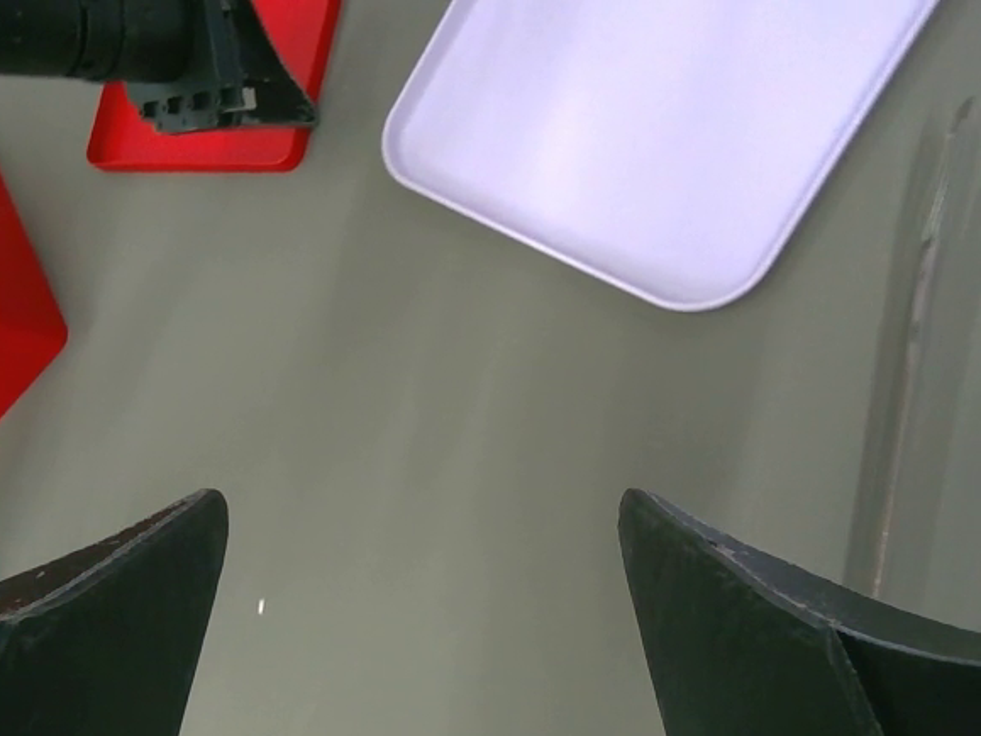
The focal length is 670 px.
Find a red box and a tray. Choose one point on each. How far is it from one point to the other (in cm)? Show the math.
Red box: pixel (16, 334), depth: about 45.5 cm
Tray: pixel (651, 143), depth: about 31.8 cm
Difference in the image plane: about 40.2 cm
Depth difference = 45.5 - 31.8 = 13.7 cm
Distance = sqrt(difference in the image plane^2 + depth difference^2) = sqrt(40.2^2 + 13.7^2) = 42.5 cm
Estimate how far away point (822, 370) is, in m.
0.27
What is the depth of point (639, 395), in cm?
30.5
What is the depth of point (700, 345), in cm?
29.6
